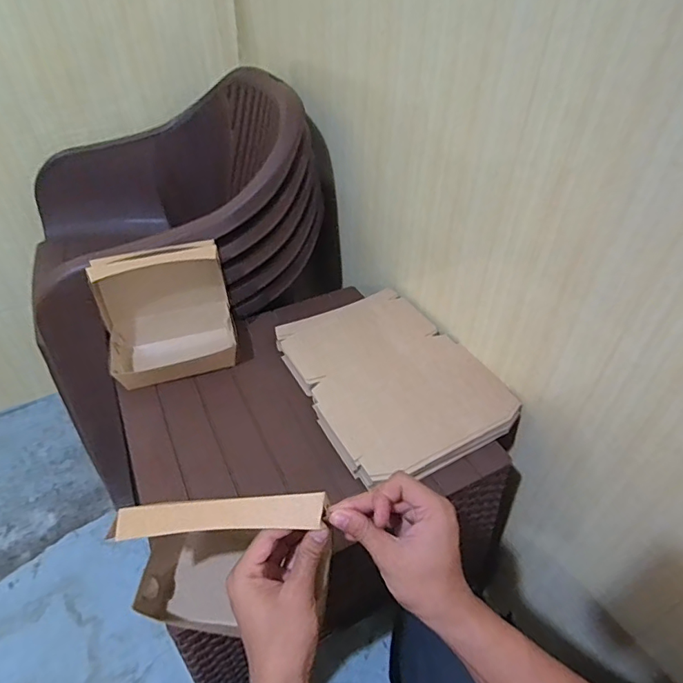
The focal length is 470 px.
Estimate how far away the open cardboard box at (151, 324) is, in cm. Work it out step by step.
Opposite edges: (147, 250), (177, 380)
True size: about 20.4 cm
Size in pixels = sqrt((177 - 147)^2 + (380 - 250)^2) = 133 px
Depth = focal length * true size / size in pixels = 470 * 20.4 / 133 = 72.1 cm
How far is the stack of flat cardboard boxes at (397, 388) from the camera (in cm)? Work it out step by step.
Opposite edges: (357, 301), (448, 465)
True size: about 28.7 cm
Size in pixels = sqrt((448 - 357)^2 + (465 - 301)^2) = 188 px
Depth = focal length * true size / size in pixels = 470 * 28.7 / 188 = 71.8 cm
